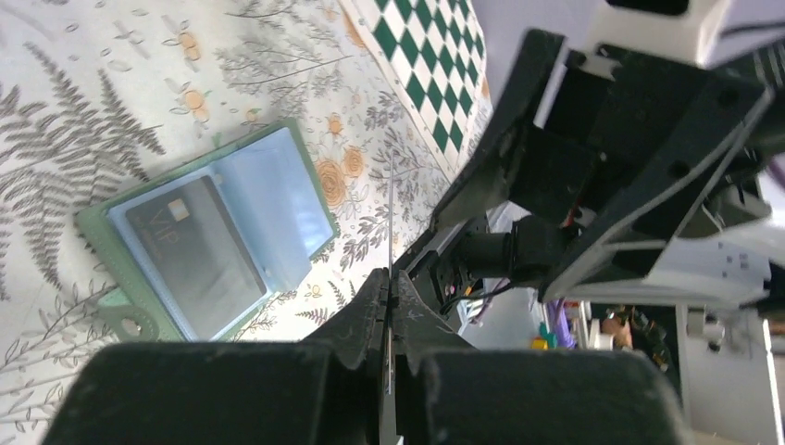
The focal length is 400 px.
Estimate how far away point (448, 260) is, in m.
0.505
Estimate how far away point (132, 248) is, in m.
0.202
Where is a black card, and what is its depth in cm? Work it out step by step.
Pixel: (180, 222)
Opposite edges: (166, 193), (235, 318)
Apparent size = √((235 − 166)² + (318 − 193)²) = 143 px
True size ≈ 8.5 cm
Depth = focal length × true size ÷ apparent size = 400 × 8.5 ÷ 143 = 23.8 cm
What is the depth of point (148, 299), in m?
0.208
